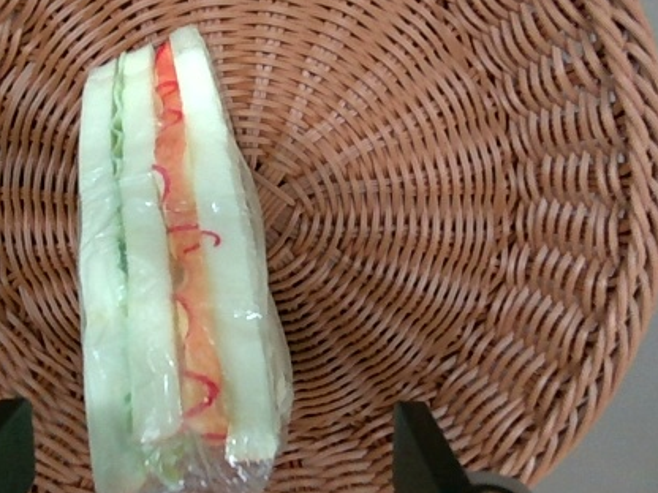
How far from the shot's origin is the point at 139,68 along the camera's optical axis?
205mm

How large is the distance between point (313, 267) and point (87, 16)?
136 mm

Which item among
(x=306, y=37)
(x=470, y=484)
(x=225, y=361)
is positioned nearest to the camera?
(x=470, y=484)

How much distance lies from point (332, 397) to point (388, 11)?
16.4 centimetres

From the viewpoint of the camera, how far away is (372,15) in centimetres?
23.4

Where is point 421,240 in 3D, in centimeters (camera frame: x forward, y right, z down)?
(25.7, 3.7, -0.3)

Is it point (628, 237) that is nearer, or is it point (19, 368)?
point (628, 237)

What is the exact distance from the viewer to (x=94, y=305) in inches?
6.62

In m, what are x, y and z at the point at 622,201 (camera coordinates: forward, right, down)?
(0.221, 0.100, -0.016)

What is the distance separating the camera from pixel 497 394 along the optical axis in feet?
0.842

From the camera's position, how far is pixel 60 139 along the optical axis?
0.769ft

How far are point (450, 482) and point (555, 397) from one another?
0.452ft

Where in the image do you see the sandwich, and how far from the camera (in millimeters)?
(174, 302), 166 millimeters

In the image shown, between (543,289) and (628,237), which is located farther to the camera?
(543,289)

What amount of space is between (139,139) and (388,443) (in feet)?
0.560

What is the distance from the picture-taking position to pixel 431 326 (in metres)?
0.270

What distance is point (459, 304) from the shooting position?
26.8cm

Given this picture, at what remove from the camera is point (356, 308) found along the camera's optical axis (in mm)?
266
